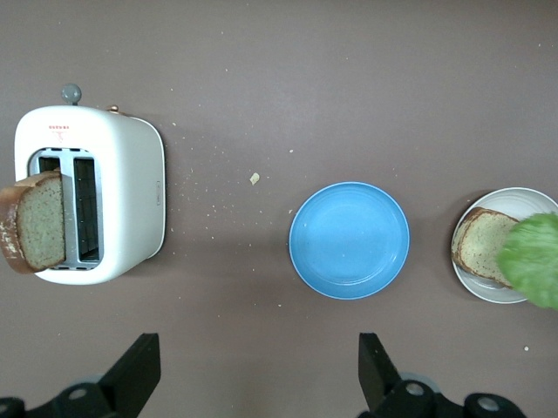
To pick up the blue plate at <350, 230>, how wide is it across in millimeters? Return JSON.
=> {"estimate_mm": 196}
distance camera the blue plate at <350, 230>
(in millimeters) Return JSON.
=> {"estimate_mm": 569}
